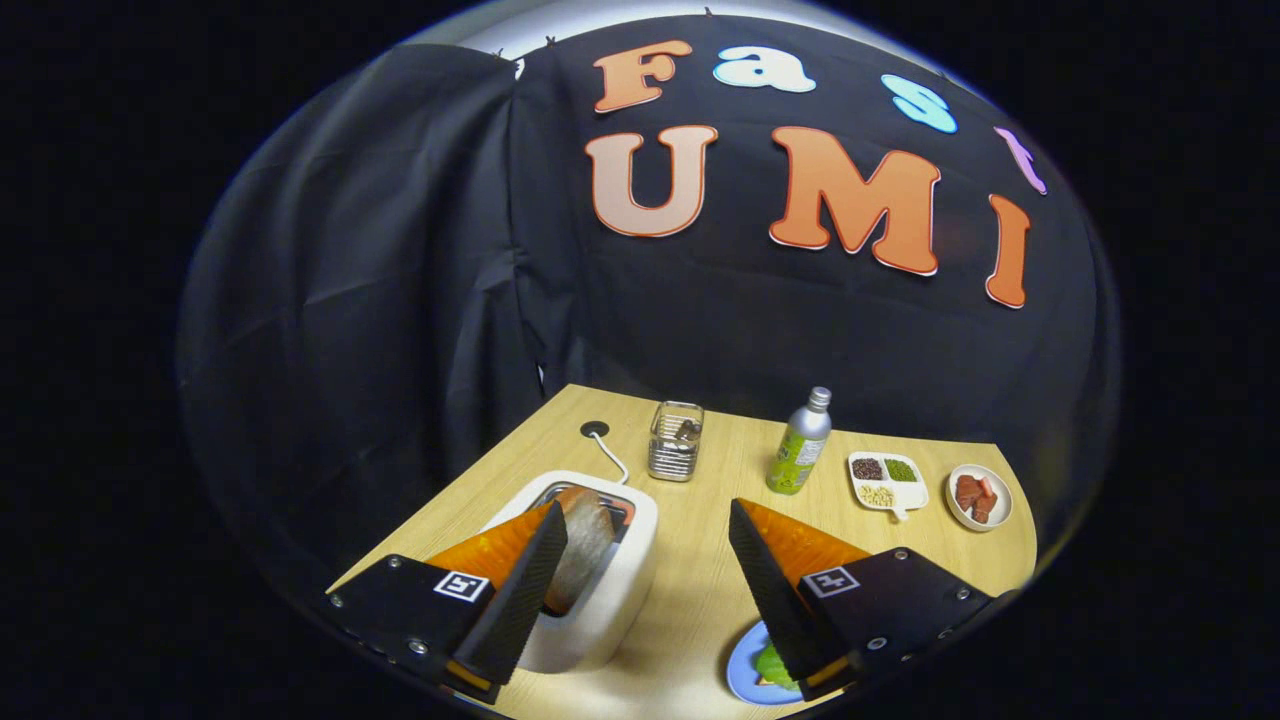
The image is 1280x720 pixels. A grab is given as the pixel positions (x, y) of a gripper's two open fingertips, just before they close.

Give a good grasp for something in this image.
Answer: [[646, 432], [703, 447]]

